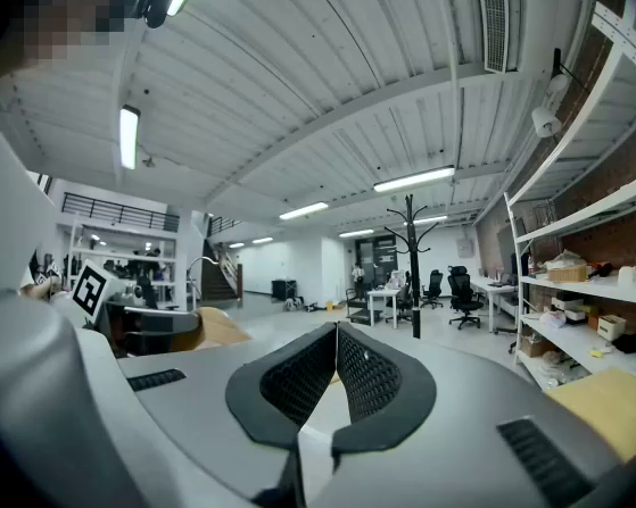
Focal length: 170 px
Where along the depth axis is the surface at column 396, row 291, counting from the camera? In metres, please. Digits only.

3.433

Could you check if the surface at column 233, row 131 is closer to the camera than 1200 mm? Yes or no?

No.

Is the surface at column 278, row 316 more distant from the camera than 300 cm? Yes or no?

Yes.

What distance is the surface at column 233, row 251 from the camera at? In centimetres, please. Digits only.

689.1

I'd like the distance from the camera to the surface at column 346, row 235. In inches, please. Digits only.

232.9

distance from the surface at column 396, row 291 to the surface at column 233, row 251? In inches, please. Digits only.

248.4

